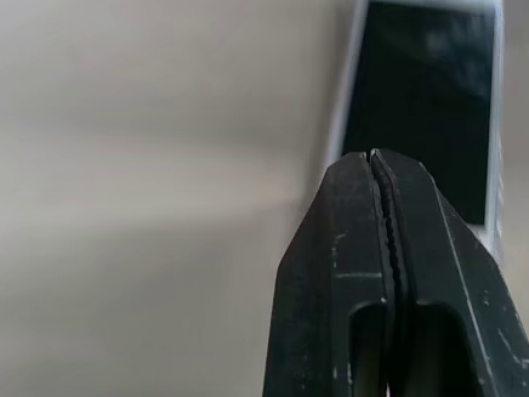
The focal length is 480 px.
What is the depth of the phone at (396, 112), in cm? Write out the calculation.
True span ~ 6.0 cm
Edges: (333, 112), (500, 113)
Span in pixels = sqrt((500 - 333)**2 + (113 - 112)**2) = 167 px
Depth = focal length * true span / span in pixels = 480 * 6.0 / 167 = 17.2 cm
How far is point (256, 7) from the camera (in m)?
0.196
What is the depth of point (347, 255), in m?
0.064
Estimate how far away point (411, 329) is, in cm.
6.2
